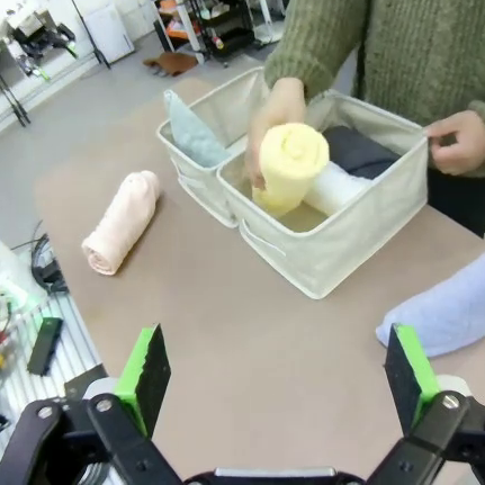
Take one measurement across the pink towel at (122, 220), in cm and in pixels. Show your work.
True size ≈ 8.2 cm
Endpoints: (106, 210), (141, 233)
Size in the image = √((141 - 106)² + (233 - 210)²) = 42 px
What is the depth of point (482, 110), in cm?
48.9
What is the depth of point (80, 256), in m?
0.807
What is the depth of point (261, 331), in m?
0.604
